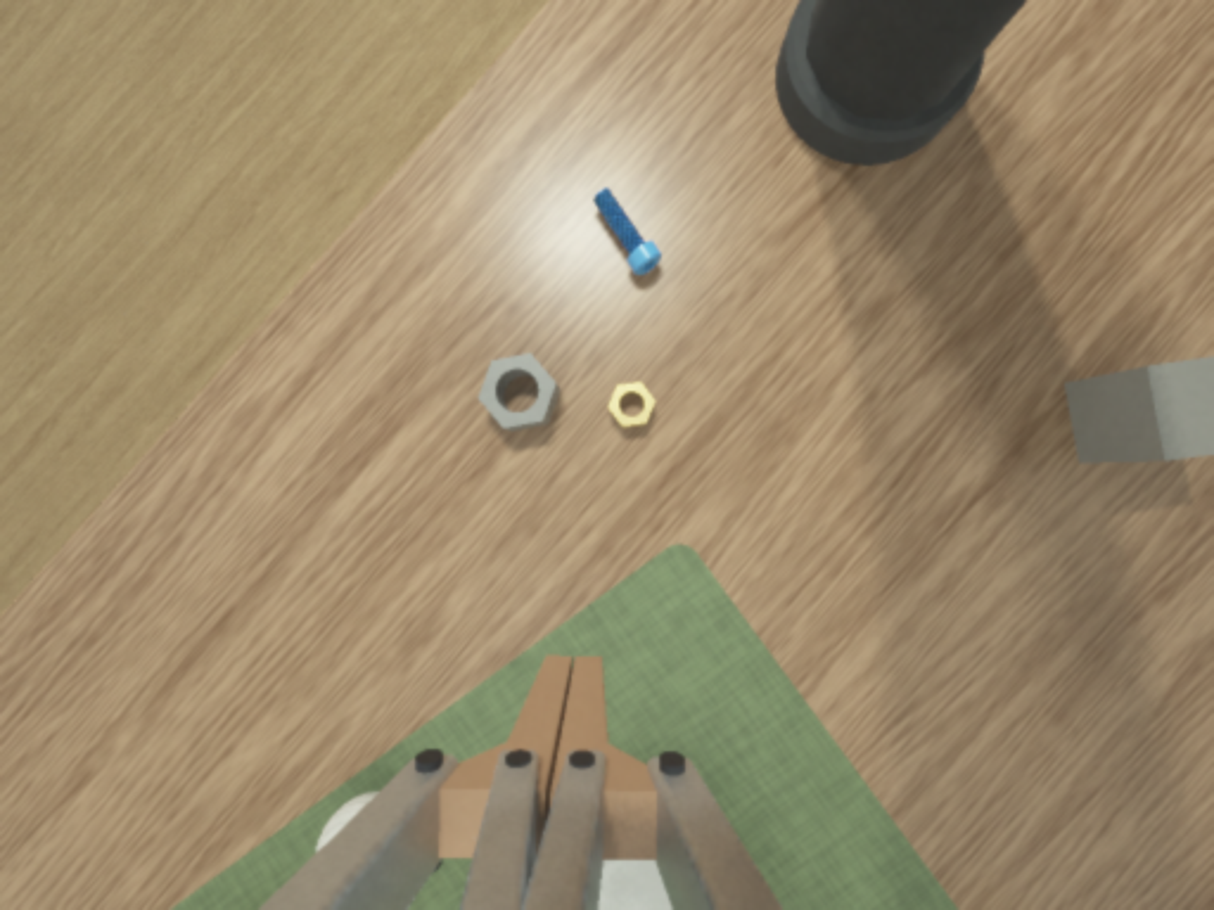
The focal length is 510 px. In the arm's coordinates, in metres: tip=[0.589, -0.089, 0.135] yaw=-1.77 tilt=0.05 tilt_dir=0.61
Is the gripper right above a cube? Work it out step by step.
Cube: pixel (1144, 413)
Spot straight below the gripper: (597, 587)
Gap right in the picture ≈ 0.224 m
Gap up in the picture ≈ 0.082 m
Picture right, in the arm's axes = (cos(yaw), sin(yaw)) = (cos(-1.77), sin(-1.77)) = (-0.198, -0.980)
Picture up, in the arm's axes = (-sin(yaw), cos(yaw)) = (0.980, -0.198)
Move = gap right · picture right + gap up · picture up = 0.224 · (-0.198, -0.980) + 0.082 · (0.980, -0.198) = (0.036, -0.236) m
Target = tip + move = (0.589, -0.089) + (0.036, -0.236) = (0.625, -0.325) m
Distance to move = √(0.036² + (-0.236)²) = 0.239 m
Lined up (within 0.02 m)? 0.239 ≥ 0.02, so no
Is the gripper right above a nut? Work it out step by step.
Nut: pixel (636, 392)
Spot straight below the gripper: (597, 587)
Gap right in the picture ≈ 0.018 m
Gap up in the picture ≈ 0.093 m
Picture right, in the arm's axes = (cos(yaw), sin(yaw)) = (cos(-1.77), sin(-1.77)) = (-0.198, -0.980)
Picture up, in the arm's axes = (-sin(yaw), cos(yaw)) = (0.980, -0.198)
Move = gap right · picture right + gap up · picture up = 0.018 · (-0.198, -0.980) + 0.093 · (0.980, -0.198) = (0.088, -0.036) m
Target = tip + move = (0.589, -0.089) + (0.088, -0.036) = (0.677, -0.125) m
Distance to move = √(0.088² + (-0.036)²) = 0.095 m
Lined up (within 0.02 m)? 0.095 ≥ 0.02, so no
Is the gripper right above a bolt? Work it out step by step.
Bolt: pixel (627, 233)
Spot straight below the gripper: (597, 587)
Gap right in the picture ≈ 0.013 m
Gap up in the picture ≈ 0.169 m
Picture right, in the arm's axes = (cos(yaw), sin(yaw)) = (cos(-1.77), sin(-1.77)) = (-0.198, -0.980)
Picture up, in the arm's axes = (-sin(yaw), cos(yaw)) = (0.980, -0.198)
Move = gap right · picture right + gap up · picture up = 0.013 · (-0.198, -0.980) + 0.169 · (0.980, -0.198) = (0.163, -0.046) m
Target = tip + move = (0.589, -0.089) + (0.163, -0.046) = (0.752, -0.135) m
Distance to move = √(0.163² + (-0.046)²) = 0.169 m
Lined up (within 0.02 m)? 0.169 ≥ 0.02, so no
